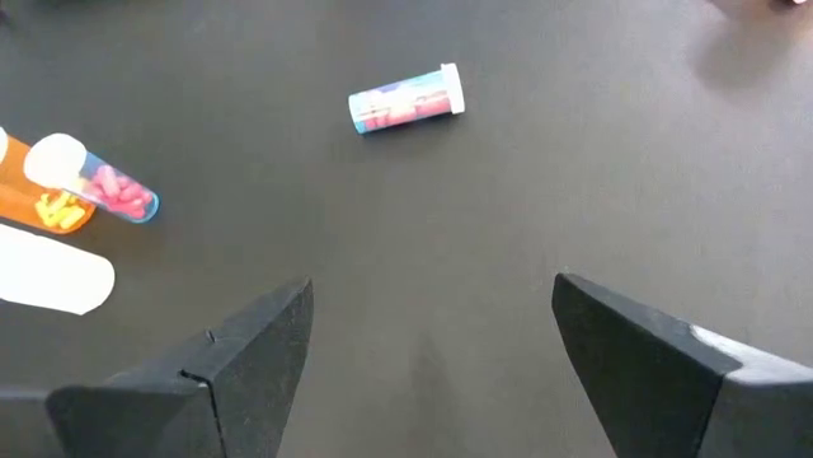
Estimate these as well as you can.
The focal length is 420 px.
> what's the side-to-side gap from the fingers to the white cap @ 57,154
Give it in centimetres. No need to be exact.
18 cm left
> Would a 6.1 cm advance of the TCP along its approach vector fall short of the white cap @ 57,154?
Yes
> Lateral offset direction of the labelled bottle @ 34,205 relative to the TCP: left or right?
Left
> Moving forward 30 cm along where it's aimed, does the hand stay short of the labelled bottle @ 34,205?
No
